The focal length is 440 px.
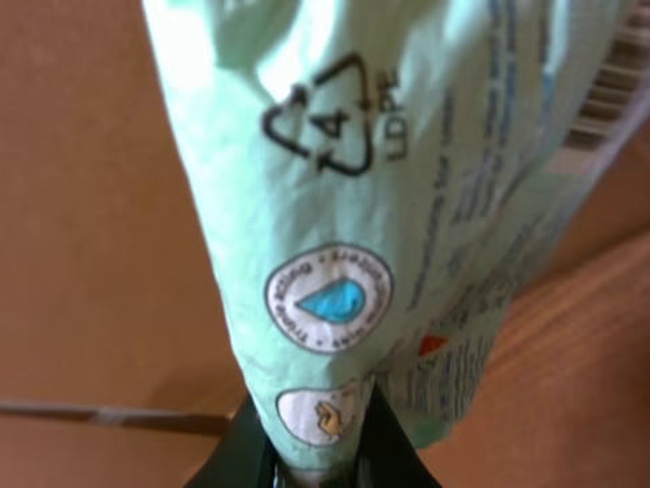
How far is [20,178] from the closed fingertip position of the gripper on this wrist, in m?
0.18

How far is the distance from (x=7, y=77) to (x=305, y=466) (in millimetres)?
174

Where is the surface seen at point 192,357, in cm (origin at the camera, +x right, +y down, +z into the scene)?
(-13.5, 11.5, 44.3)

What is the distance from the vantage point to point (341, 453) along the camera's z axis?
68 millimetres

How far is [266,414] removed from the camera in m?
0.07

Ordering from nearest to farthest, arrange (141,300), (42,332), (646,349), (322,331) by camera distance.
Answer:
1. (322,331)
2. (646,349)
3. (141,300)
4. (42,332)

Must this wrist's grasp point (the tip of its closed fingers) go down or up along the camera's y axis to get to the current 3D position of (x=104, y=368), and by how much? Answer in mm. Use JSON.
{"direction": "down", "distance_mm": 99}

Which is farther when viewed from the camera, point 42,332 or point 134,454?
point 134,454

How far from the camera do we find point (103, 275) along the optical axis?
280 millimetres

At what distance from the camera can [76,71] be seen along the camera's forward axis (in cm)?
15.5

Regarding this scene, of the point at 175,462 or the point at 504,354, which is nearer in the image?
the point at 504,354

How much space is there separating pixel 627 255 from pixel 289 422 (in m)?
0.25

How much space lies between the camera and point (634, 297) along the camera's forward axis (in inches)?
9.36

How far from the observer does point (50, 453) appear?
0.62 m

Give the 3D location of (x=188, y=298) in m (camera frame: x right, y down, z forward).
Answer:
(-0.099, 0.040, 0.317)

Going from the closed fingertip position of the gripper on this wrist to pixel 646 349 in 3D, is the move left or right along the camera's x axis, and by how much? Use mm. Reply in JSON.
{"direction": "right", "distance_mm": 167}

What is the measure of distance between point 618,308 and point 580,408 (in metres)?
0.06

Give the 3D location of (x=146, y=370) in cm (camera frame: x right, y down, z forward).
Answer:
(-19.8, 14.1, 48.1)

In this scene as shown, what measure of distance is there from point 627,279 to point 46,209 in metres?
0.31

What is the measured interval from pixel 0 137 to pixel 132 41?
8.1 cm

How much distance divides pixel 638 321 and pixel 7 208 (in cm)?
33.1

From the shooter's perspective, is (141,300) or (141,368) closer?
(141,300)

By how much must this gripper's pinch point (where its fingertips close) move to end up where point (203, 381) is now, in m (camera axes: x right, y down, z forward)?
(-0.146, 0.135, 0.440)

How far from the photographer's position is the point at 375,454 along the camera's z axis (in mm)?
63

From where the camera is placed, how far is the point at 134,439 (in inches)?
27.45

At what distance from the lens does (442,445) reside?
0.31m

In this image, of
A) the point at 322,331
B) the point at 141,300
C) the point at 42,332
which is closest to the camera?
the point at 322,331
